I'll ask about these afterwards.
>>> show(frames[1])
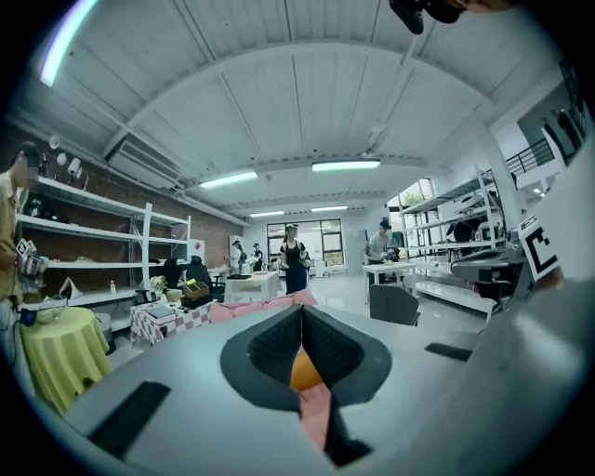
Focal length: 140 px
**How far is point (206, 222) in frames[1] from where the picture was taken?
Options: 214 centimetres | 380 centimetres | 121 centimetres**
380 centimetres

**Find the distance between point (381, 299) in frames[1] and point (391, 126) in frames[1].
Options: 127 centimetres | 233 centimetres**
233 centimetres

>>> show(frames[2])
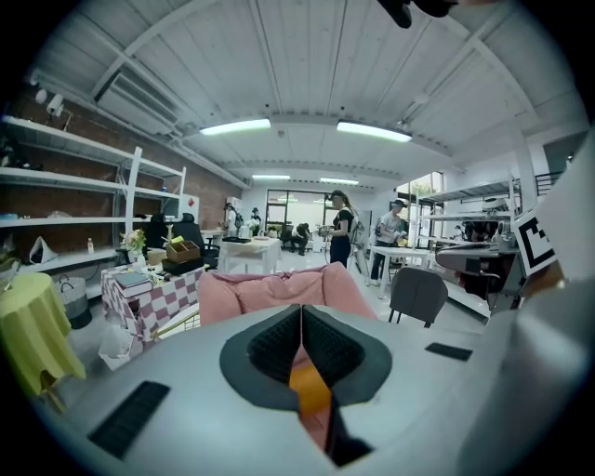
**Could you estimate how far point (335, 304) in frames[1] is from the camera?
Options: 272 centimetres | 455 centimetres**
272 centimetres

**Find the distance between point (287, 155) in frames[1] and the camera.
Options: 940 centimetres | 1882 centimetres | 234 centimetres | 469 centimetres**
234 centimetres

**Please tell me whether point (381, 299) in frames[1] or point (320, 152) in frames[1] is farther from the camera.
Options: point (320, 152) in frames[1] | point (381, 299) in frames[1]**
point (320, 152) in frames[1]

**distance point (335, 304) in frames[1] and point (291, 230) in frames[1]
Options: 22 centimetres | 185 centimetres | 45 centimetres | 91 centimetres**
185 centimetres

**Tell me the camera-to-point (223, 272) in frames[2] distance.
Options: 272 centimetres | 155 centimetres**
155 centimetres

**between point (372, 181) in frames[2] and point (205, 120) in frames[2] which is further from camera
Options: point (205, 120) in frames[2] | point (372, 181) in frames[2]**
point (372, 181) in frames[2]

